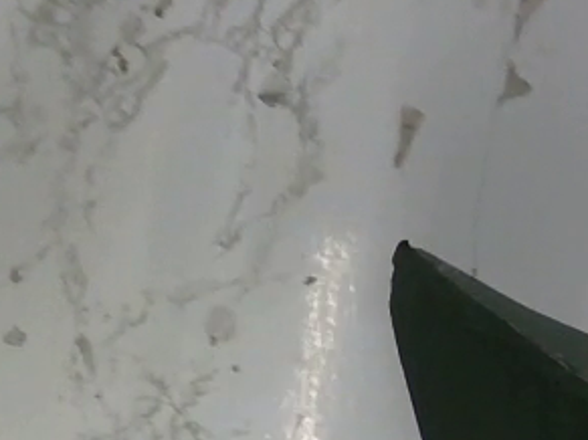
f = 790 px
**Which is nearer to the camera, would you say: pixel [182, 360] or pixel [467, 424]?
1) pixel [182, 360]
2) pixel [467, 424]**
2)

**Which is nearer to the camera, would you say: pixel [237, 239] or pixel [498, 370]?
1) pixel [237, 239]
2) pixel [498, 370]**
2)

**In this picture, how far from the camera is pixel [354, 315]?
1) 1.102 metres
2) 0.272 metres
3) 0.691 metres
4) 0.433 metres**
2)

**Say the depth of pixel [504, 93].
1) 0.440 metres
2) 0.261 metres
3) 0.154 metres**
2)

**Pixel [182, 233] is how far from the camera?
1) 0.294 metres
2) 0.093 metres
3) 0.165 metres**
1)

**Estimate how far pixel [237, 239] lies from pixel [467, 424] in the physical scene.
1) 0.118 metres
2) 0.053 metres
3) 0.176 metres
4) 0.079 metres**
3)

